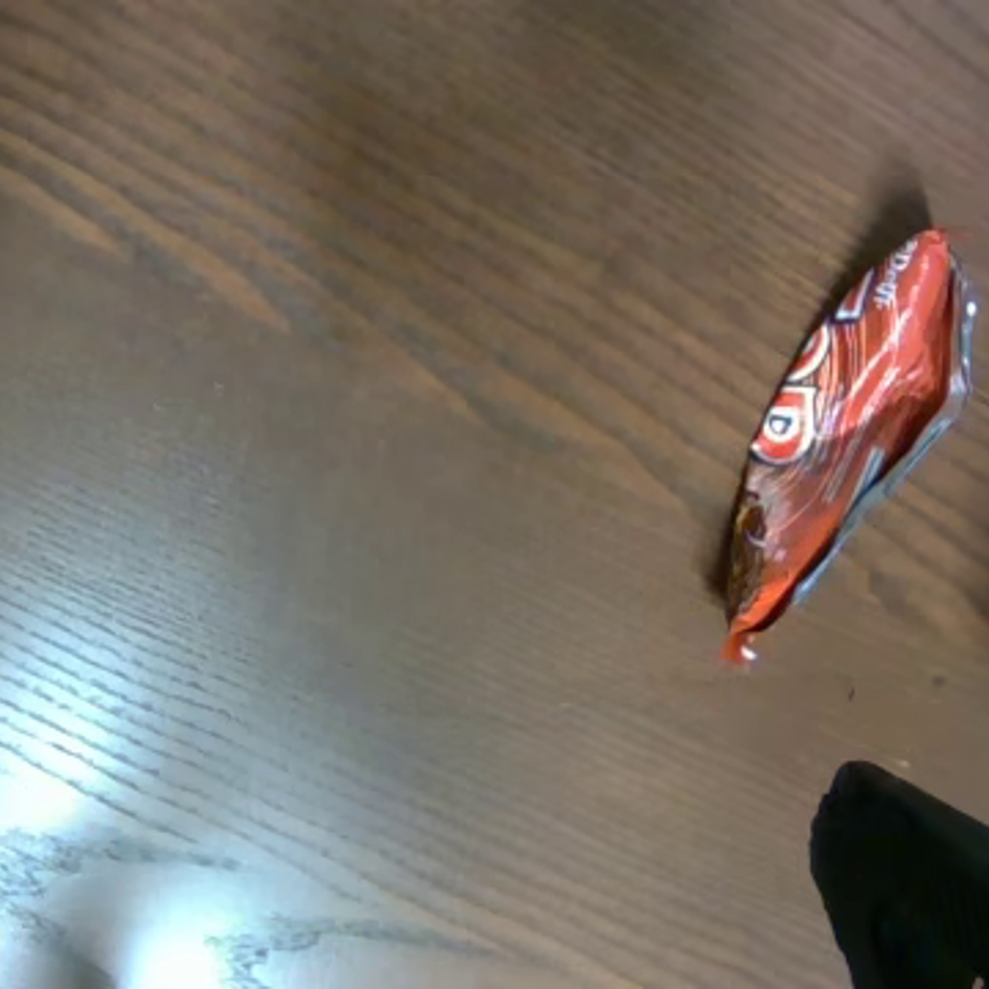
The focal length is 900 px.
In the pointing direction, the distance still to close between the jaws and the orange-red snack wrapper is 9.0 in.
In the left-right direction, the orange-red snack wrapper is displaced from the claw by 6.8 in to the right.
